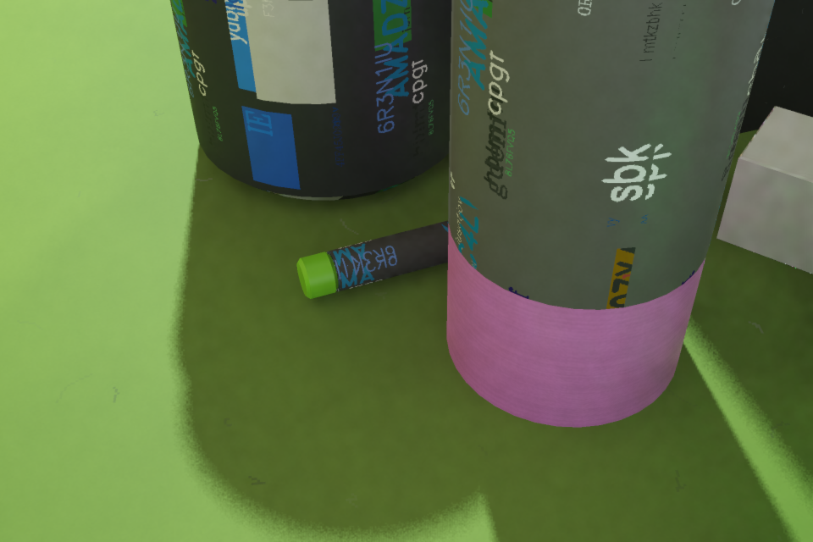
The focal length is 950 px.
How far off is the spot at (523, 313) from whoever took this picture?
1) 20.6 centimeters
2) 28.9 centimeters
1

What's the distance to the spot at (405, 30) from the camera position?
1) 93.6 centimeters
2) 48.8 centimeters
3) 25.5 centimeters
3

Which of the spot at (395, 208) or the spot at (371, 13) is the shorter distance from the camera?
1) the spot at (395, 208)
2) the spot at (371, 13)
2

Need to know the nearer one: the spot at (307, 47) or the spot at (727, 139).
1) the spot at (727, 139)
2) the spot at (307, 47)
1

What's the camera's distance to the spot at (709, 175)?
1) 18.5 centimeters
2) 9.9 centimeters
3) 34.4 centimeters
1

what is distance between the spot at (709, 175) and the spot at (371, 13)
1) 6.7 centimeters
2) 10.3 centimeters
2

